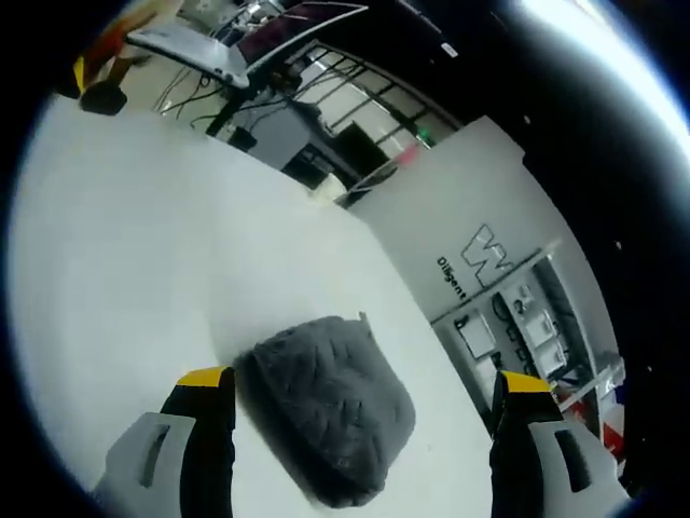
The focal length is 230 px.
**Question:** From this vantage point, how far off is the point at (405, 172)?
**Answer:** 248.9cm.

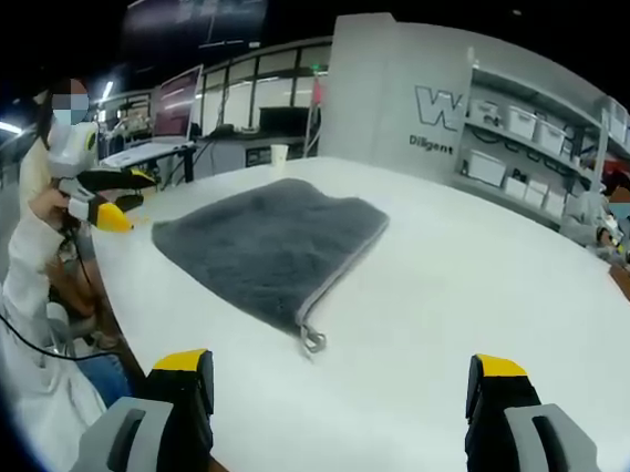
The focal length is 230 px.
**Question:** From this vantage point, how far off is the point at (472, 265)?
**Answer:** 35.5cm.

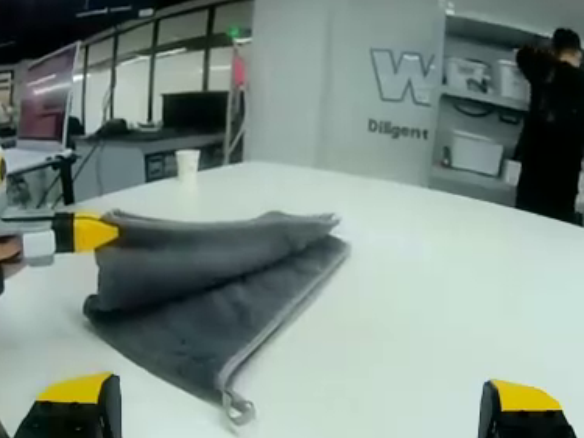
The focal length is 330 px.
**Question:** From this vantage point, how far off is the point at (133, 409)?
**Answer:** 19.8cm.

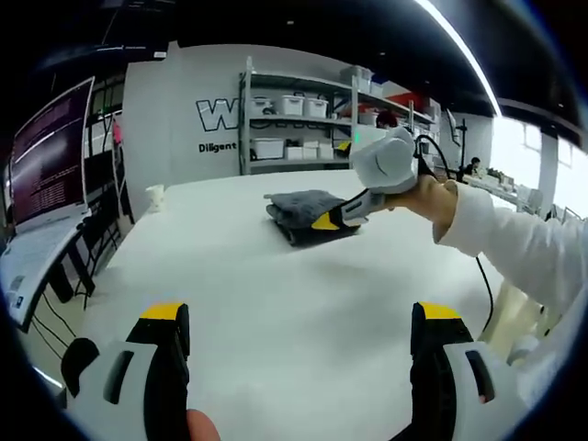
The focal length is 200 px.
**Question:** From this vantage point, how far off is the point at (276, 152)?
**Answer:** 240.7cm.

